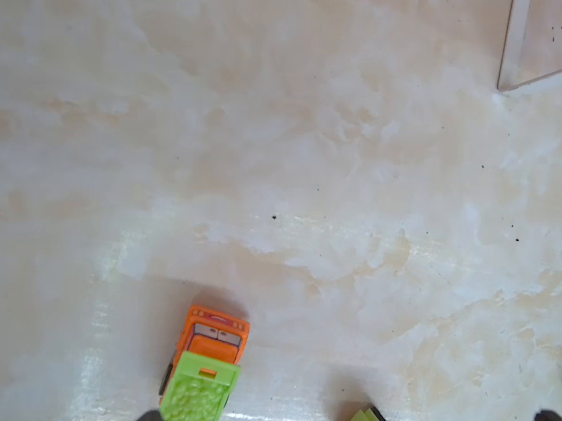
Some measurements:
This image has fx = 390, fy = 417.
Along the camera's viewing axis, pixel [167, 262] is 8 inches out.
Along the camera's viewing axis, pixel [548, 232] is 9 inches out.
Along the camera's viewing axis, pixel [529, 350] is 9 inches out.
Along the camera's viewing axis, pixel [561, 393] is 9 inches out.
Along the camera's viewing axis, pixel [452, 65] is 8 inches out.
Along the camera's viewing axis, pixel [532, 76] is 9 inches out.
